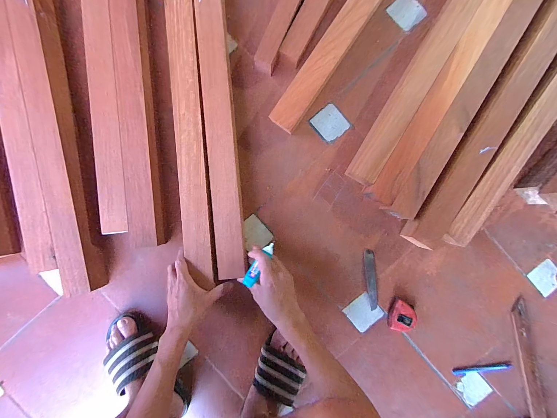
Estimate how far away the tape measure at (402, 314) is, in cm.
53.9
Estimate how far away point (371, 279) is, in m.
0.548
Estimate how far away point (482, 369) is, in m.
0.560
